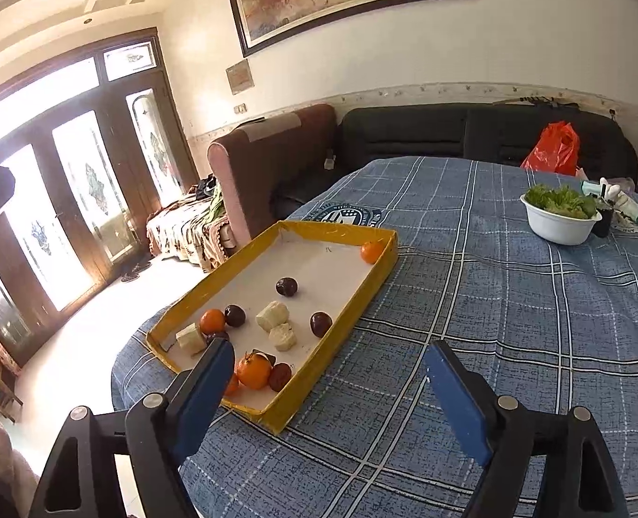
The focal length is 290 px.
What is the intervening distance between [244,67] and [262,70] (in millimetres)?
226

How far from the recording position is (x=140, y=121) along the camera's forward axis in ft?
8.193

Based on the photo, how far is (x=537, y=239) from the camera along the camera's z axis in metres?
0.350

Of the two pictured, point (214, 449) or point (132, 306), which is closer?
point (214, 449)

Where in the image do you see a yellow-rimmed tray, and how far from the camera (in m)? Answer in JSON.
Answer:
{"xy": [382, 276], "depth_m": 0.369}

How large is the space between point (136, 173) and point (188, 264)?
1362mm

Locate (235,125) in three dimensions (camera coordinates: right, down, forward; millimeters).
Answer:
(-848, -1342, 2576)

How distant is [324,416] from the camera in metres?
0.237

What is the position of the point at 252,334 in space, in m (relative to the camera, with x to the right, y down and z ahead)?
(-0.084, 0.095, 0.350)

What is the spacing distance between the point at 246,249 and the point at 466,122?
1.428m

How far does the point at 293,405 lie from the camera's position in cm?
23.8

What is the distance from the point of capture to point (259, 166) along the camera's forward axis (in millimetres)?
1499

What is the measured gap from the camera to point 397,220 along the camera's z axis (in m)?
0.515

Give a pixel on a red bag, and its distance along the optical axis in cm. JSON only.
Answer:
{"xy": [555, 150], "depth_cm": 76.4}

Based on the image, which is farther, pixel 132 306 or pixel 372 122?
pixel 132 306

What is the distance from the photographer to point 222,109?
2.543 metres

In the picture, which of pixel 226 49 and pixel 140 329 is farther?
pixel 226 49

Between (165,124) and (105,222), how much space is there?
132.0 centimetres

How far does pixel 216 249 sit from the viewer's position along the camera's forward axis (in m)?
1.839
